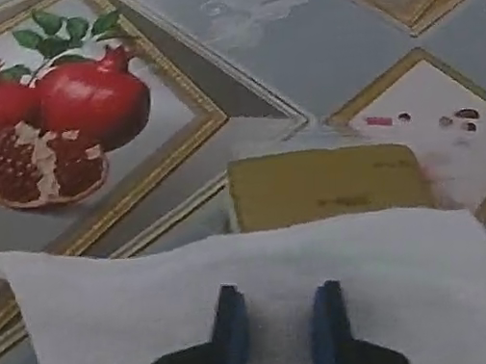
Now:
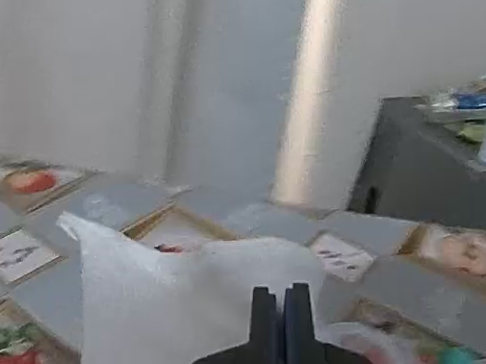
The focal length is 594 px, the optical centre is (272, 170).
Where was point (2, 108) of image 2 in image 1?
out of view
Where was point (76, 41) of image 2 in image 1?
out of view
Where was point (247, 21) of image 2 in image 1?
out of view
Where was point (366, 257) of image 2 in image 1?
out of view
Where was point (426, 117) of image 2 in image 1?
out of view
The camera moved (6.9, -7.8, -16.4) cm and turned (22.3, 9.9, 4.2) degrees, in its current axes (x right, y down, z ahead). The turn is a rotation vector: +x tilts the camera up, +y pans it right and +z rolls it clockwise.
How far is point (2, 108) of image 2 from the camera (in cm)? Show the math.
Same point in image 1: out of view, so can't triangulate
Depth: about 104.8 cm
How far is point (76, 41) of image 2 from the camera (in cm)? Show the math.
Same point in image 1: out of view, so can't triangulate
Depth: about 103.4 cm
